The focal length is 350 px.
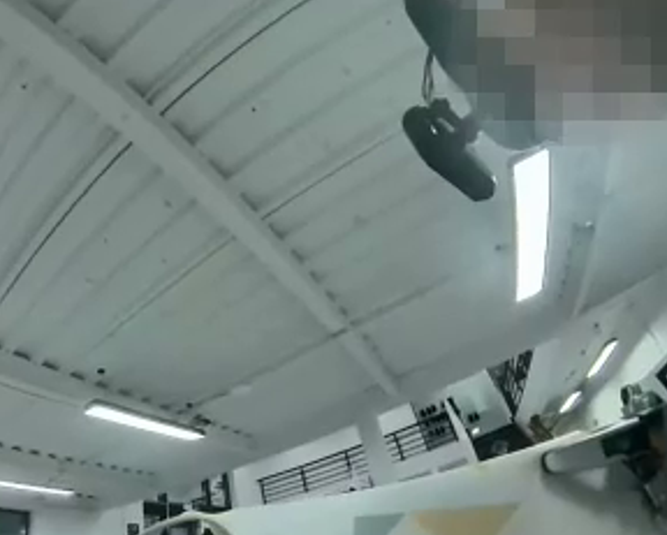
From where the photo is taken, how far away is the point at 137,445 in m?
3.35

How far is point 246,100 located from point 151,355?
6.333ft

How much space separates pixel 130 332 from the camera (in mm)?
2144

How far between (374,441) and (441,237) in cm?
244.3

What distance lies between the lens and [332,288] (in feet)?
8.23

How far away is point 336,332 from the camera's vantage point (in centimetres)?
262.4

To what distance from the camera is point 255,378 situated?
10.119 feet

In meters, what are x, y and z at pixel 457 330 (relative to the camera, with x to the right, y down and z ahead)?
(1.253, 0.579, 3.537)

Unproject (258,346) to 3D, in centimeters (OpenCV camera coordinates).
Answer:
(-60.2, 62.9, 276.0)

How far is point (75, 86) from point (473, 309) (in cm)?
335.6

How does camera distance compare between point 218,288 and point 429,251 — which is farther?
point 429,251

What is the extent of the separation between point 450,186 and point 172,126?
1586mm

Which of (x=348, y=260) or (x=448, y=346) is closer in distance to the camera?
(x=348, y=260)

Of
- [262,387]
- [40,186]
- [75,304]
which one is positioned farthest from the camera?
[262,387]

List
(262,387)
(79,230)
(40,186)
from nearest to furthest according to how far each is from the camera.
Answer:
(40,186) → (79,230) → (262,387)

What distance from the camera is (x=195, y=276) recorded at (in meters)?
2.06

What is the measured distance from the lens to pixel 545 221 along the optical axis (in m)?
1.93

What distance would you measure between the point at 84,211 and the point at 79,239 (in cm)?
17.9

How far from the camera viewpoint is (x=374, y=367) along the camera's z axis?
320.0 centimetres

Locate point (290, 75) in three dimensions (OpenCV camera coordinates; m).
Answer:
(-0.149, -0.833, 1.507)

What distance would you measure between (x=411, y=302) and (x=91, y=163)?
243.2cm

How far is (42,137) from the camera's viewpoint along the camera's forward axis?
1.22 m

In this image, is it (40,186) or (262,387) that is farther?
(262,387)
